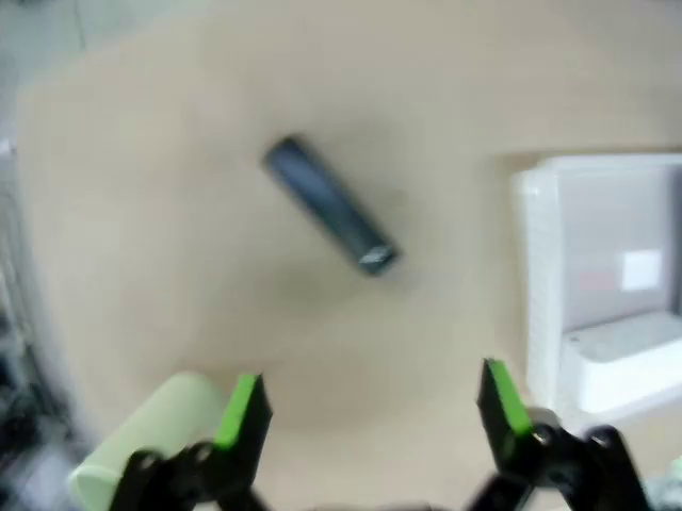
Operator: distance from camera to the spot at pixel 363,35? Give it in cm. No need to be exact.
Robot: It's about 28 cm away.
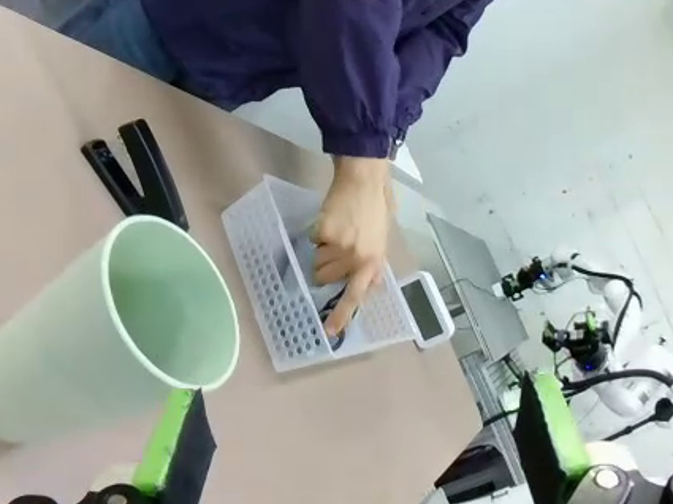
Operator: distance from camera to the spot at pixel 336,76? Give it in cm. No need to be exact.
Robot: It's about 55 cm away.
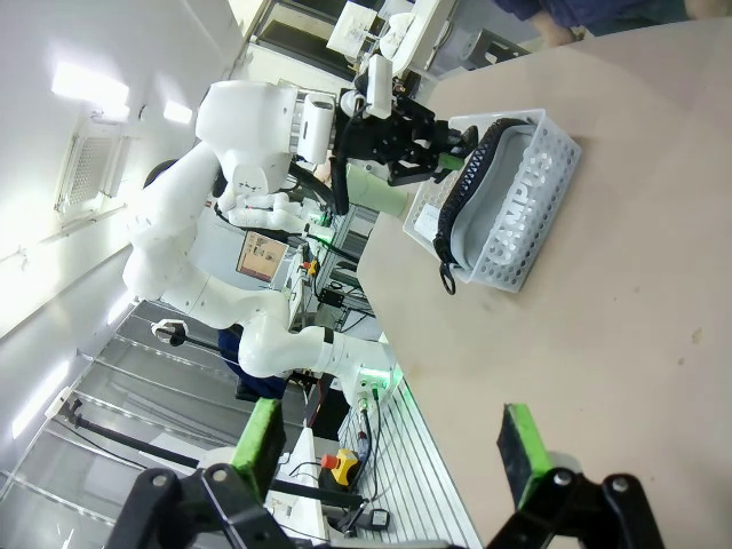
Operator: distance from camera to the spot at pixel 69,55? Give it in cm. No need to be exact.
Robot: It's about 163 cm away.
